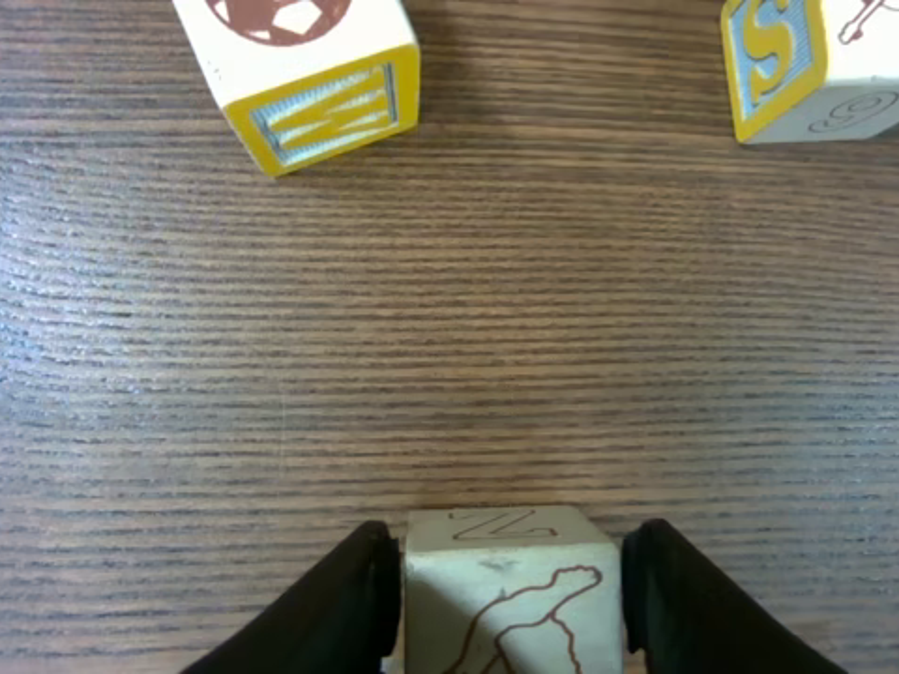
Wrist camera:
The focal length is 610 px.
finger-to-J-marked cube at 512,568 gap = 1.2 centimeters
